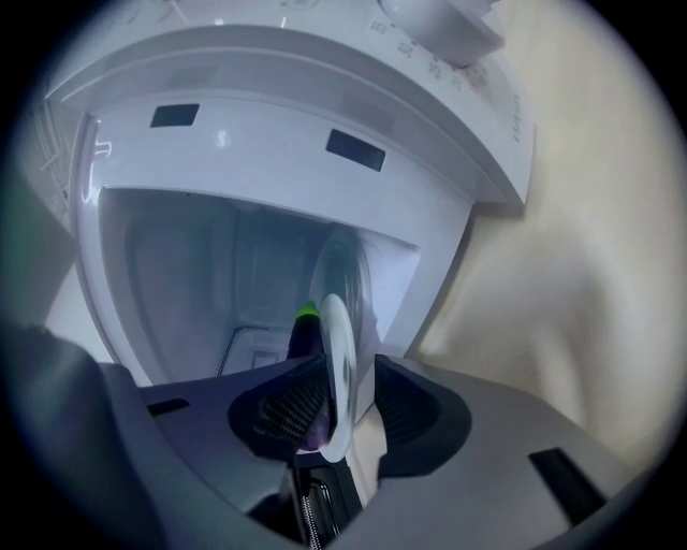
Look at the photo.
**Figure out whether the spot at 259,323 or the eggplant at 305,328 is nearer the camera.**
The eggplant at 305,328

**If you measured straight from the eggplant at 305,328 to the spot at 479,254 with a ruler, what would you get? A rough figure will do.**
15 centimetres

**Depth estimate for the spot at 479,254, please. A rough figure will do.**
9 centimetres

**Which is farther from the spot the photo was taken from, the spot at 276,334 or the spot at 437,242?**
The spot at 276,334

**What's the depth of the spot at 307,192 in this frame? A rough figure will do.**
6 centimetres

